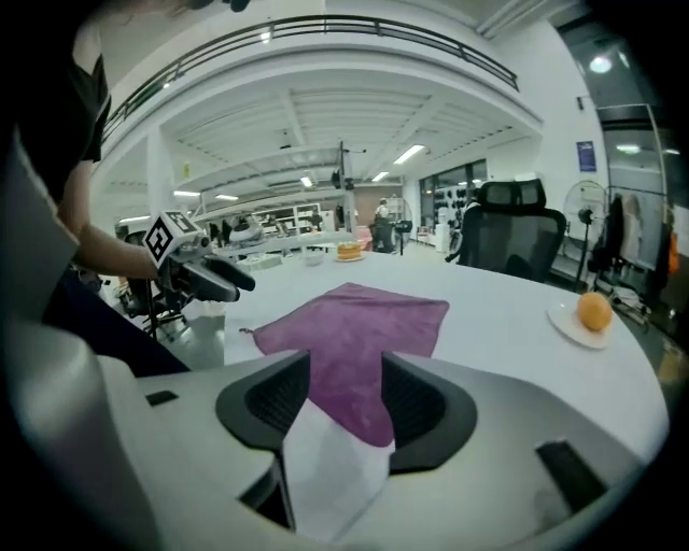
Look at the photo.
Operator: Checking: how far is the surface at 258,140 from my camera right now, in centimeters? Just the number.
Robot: 234.6
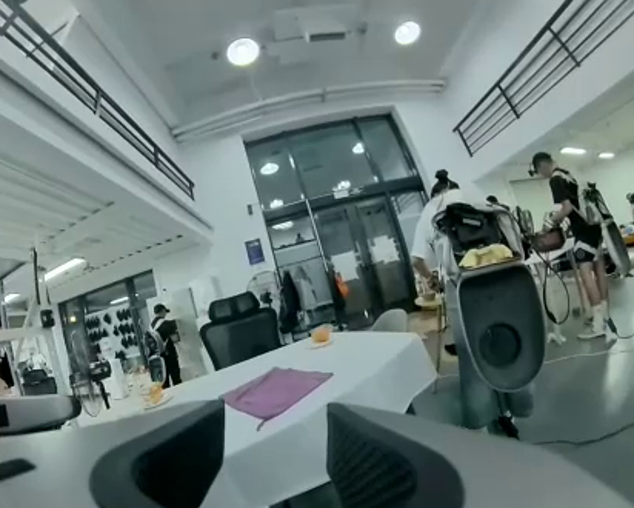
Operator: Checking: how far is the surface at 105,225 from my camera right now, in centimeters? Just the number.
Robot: 221.0
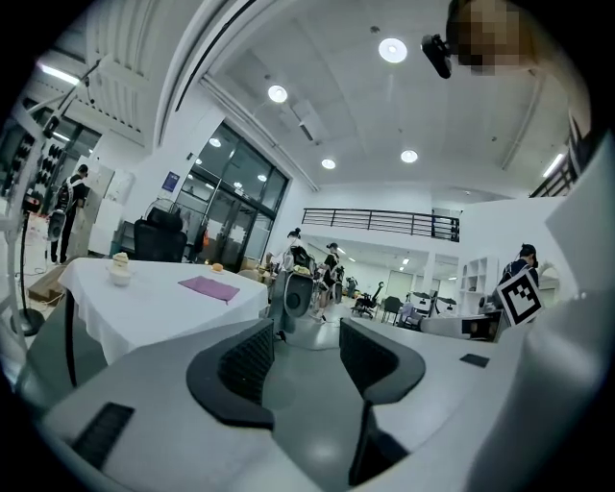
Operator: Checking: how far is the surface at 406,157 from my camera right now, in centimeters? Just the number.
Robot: 369.8
